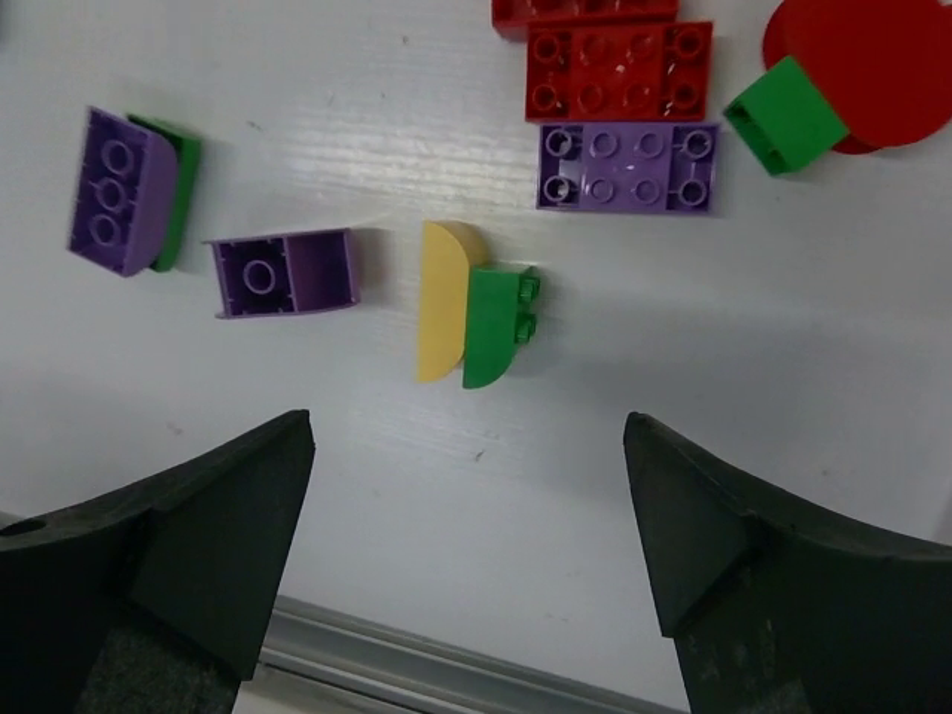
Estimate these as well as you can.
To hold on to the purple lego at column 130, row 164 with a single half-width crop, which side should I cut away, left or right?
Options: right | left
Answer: right
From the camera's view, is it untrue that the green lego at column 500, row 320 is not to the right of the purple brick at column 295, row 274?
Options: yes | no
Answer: yes
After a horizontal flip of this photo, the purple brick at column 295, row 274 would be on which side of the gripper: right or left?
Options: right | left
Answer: right
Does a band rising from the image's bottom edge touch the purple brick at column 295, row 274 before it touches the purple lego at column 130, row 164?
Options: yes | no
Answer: yes
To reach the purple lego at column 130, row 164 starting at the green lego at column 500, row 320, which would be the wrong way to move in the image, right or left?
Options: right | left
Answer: right
